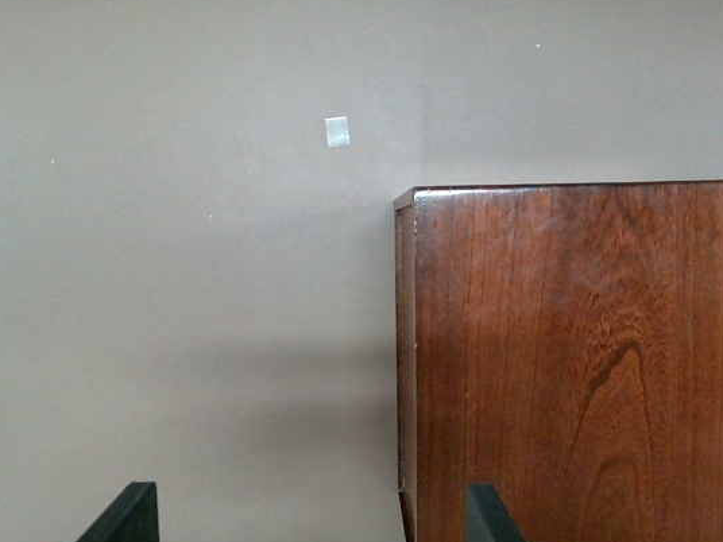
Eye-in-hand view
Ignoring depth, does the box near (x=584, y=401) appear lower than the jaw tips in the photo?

no

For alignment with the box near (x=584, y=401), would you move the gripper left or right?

right

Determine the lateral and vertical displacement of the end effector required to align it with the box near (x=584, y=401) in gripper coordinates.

right 0.185 m; down 0.032 m

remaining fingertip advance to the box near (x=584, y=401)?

around 0.215 m

